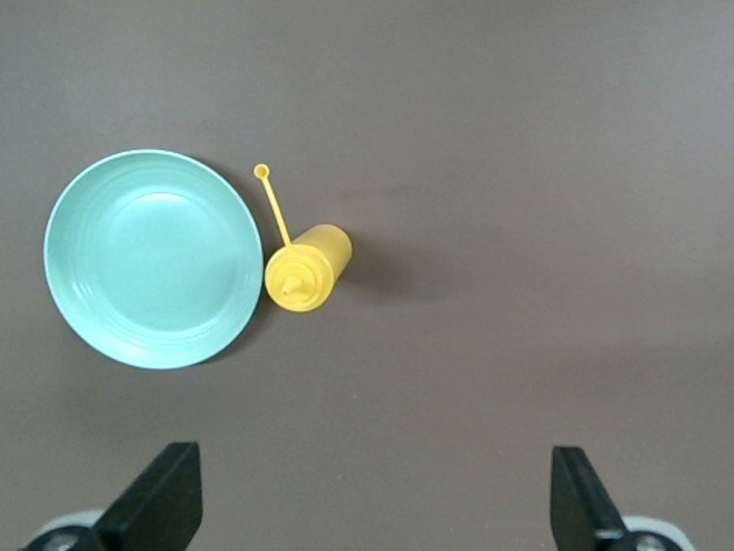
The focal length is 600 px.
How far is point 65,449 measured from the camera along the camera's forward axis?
623 millimetres

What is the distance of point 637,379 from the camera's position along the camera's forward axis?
55.2 centimetres

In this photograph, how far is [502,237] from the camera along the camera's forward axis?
1.773 feet

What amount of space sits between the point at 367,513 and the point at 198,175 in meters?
0.36

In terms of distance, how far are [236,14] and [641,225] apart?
0.41 meters

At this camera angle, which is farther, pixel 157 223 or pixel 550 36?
pixel 157 223

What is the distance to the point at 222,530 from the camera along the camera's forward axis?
0.62 meters

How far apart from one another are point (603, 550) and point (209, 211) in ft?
1.63

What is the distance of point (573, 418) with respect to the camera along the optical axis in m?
0.56

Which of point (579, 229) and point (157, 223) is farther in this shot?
point (157, 223)

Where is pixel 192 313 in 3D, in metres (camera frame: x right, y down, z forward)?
(-0.161, 0.035, 0.578)

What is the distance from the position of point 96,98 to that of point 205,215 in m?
0.14

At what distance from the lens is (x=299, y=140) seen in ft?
1.79

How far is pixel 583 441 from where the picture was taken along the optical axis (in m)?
0.57

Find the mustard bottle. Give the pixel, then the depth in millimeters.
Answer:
[304,273], 412 millimeters

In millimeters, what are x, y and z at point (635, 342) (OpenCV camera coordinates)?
(252, 63, 546)

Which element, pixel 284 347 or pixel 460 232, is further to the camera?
pixel 284 347

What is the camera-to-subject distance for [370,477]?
0.60 metres
